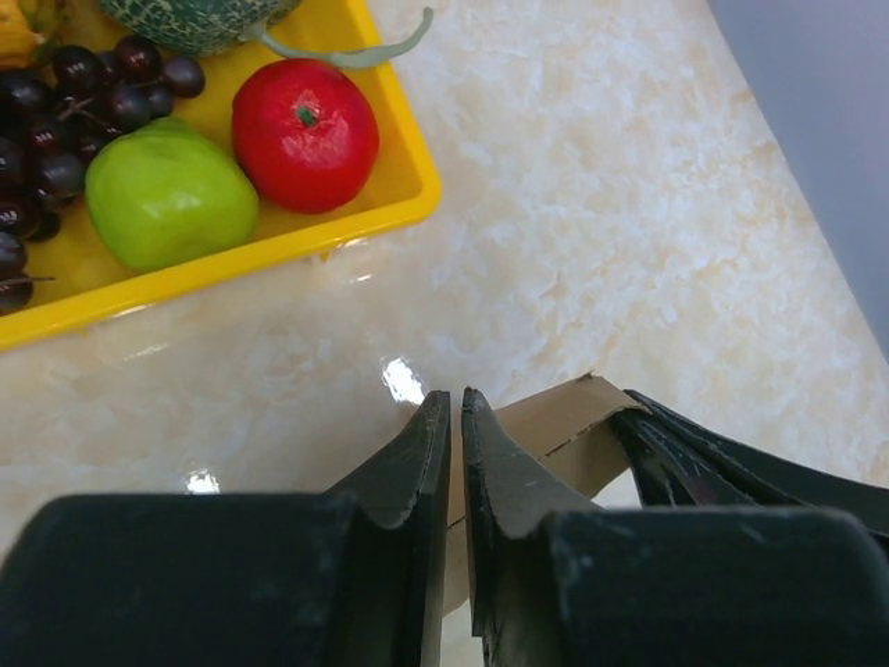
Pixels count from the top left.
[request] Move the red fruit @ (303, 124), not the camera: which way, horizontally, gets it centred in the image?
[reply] right
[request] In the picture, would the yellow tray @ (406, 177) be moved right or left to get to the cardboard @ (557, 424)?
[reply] right
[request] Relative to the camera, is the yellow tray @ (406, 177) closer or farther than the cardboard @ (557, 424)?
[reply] farther
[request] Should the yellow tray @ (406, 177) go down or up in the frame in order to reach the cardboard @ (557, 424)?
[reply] down
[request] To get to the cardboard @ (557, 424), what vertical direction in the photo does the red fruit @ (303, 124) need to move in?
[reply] down
